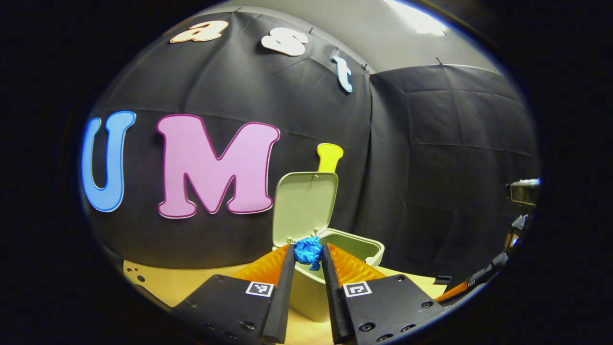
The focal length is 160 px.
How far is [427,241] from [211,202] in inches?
38.79

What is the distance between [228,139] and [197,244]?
36.0 cm

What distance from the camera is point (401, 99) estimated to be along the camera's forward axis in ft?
2.501

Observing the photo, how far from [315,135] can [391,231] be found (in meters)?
0.732

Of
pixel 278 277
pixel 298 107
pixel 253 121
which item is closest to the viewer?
pixel 278 277

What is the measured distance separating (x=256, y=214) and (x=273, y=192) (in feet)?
0.310

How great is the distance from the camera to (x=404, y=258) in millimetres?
633

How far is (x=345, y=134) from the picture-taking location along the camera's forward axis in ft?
2.210

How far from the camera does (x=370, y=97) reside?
865 millimetres

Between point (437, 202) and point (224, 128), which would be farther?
point (437, 202)

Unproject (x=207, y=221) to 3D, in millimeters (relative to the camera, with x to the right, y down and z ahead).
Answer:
(-276, 143, 345)

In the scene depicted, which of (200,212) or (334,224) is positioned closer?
(200,212)

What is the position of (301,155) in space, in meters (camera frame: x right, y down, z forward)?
(-0.019, -0.079, 0.521)

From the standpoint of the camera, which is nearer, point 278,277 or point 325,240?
point 278,277

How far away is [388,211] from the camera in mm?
782

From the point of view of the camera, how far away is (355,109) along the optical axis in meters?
0.717

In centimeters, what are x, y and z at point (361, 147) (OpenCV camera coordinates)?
(30.0, -17.4, 78.8)

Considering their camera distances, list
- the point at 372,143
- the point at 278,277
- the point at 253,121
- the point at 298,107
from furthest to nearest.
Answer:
the point at 372,143 > the point at 298,107 > the point at 253,121 > the point at 278,277

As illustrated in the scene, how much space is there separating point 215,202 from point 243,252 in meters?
0.231

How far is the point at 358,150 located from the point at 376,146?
0.199 m

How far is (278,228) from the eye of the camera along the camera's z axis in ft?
0.950

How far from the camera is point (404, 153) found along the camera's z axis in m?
0.754

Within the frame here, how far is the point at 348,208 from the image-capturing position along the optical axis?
779mm
